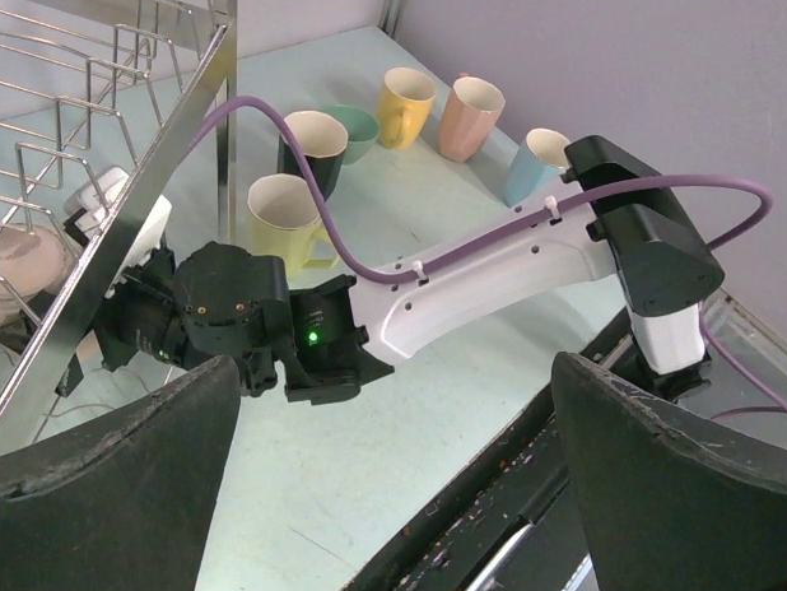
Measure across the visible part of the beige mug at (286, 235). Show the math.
Actual size ≈ 11.2 cm
Edges: (262, 177), (300, 268)
Apparent size = √((300 - 262)² + (268 - 177)²) = 99 px
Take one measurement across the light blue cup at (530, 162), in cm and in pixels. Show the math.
Actual size ≈ 10.7 cm
Edges: (505, 180), (566, 138)
Apparent size = √((566 - 505)² + (180 - 138)²) = 74 px
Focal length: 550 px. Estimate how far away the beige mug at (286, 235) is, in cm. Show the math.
Distance = focal length × actual size / apparent size = 550 × 11.2 / 99 = 62.2 cm
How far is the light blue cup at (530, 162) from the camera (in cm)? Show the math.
Distance = focal length × actual size / apparent size = 550 × 10.7 / 74 = 79.5 cm
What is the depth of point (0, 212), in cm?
62.1
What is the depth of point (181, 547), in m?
0.109
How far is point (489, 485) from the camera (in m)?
0.592
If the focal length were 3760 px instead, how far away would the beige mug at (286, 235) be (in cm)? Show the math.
Distance = focal length × actual size / apparent size = 3760 × 11.2 / 99 = 425.4 cm
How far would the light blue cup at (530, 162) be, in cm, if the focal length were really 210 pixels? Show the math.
Distance = focal length × actual size / apparent size = 210 × 10.7 / 74 = 30.4 cm
